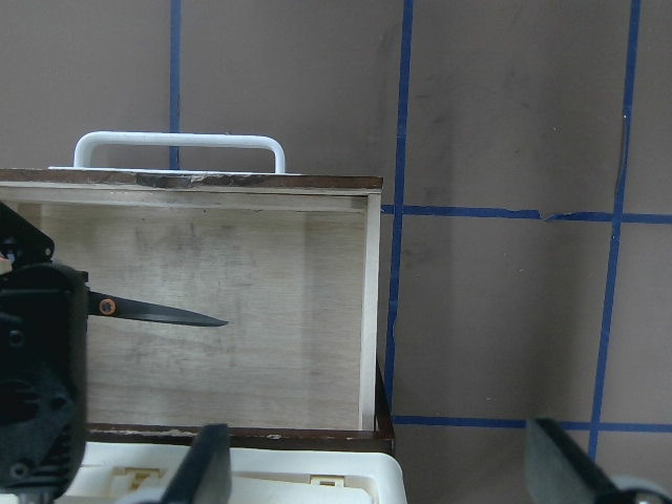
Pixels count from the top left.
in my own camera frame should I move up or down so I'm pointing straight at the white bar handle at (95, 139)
Shift up, then it points at the white bar handle at (95, 139).
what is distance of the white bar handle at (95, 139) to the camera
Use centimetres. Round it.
About 38cm from the camera.
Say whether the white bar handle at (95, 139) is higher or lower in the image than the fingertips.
The white bar handle at (95, 139) is higher in the image.
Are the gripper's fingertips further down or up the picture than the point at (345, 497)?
The gripper's fingertips are further up in the picture.
